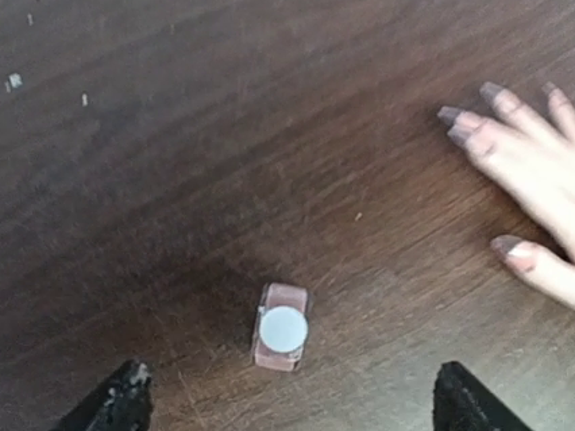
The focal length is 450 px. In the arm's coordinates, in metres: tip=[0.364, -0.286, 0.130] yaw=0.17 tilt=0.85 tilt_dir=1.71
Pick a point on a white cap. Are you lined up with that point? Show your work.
White cap: at (284, 327)
Where the gripper would land, going straight down: (285, 368)
Gap right in the picture ≈ -0.001 m
Gap up in the picture ≈ 0.016 m
Picture right, in the arm's axes = (cos(yaw), sin(yaw)) = (cos(0.17), sin(0.17)) = (0.986, 0.169)
Picture up, in the arm's axes = (-sin(yaw), cos(yaw)) = (-0.169, 0.986)
Move = gap right × picture right + gap up × picture up = -0.001 × (0.986, 0.169) + 0.016 × (-0.169, 0.986) = (-0.004, 0.016) m
New position = tip + move = (0.364, -0.286) + (-0.004, 0.016) = (0.360, -0.270) m
Distance to move = √((-0.004)² + 0.016²) = 0.016 m
Lined up (within 0.02 m)? 0.016 < 0.02, so yes
